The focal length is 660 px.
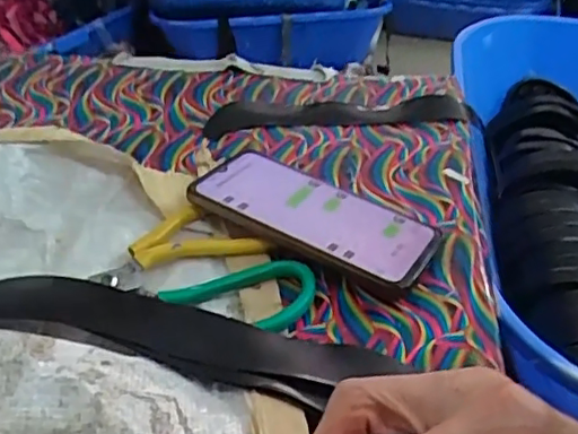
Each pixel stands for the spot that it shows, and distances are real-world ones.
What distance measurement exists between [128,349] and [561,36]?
786 mm

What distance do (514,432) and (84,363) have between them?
0.220 metres

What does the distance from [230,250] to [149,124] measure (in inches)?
7.11

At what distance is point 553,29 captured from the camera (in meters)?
0.905

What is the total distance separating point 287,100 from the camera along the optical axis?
60.0 cm

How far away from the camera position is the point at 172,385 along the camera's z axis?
349 millimetres

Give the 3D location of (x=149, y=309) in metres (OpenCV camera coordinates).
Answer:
(-0.079, 0.052, 0.387)

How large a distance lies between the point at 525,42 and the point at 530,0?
5.520 feet

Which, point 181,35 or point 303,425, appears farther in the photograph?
point 181,35

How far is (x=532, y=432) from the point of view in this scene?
0.694 ft

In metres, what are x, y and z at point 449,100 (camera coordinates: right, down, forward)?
(0.149, -0.108, 0.603)

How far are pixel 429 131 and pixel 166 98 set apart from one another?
0.765 ft

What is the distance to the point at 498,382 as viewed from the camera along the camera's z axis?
0.228m

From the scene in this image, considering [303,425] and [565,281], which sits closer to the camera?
[303,425]

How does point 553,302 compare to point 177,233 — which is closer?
point 177,233

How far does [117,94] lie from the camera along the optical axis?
0.612 meters

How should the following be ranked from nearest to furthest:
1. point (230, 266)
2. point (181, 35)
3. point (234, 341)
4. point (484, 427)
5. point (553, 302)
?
point (484, 427), point (234, 341), point (230, 266), point (553, 302), point (181, 35)

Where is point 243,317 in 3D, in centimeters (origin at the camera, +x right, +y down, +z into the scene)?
(-2.7, 6.0, 40.5)

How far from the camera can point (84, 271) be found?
1.366 ft

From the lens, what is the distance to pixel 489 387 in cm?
22.7

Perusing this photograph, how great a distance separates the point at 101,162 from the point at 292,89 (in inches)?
8.29

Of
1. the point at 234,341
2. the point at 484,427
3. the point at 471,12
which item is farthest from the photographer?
the point at 471,12

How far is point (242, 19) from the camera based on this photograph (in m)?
1.685
